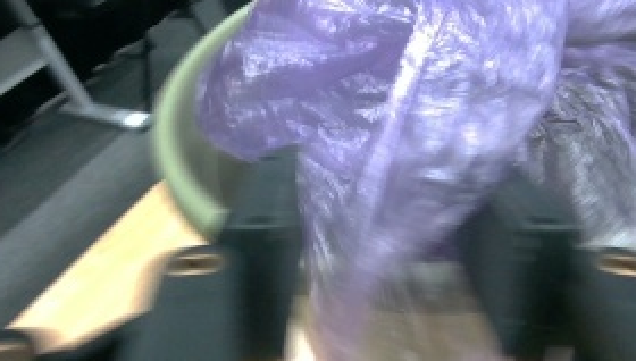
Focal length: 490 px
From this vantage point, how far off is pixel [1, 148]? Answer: roughly 1963 mm
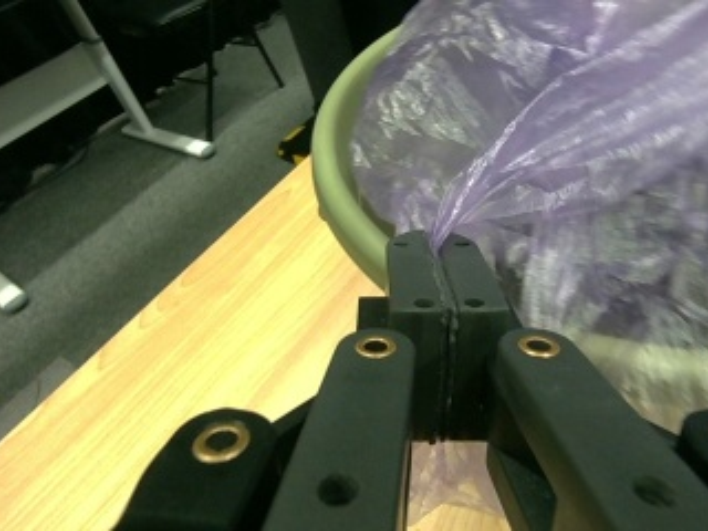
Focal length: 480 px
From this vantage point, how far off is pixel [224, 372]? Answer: roughly 354 mm
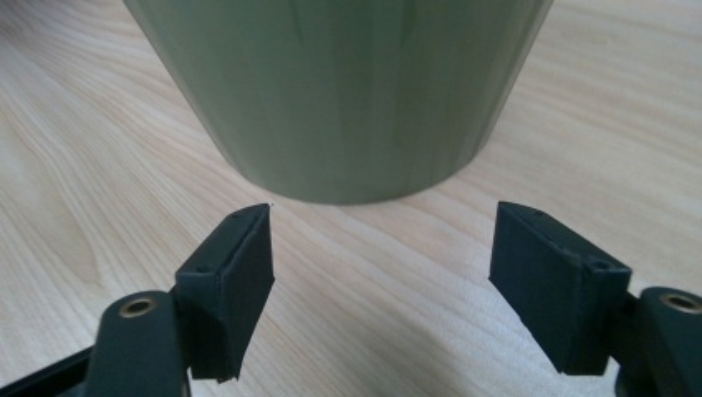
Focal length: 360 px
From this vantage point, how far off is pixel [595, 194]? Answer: roughly 162 mm
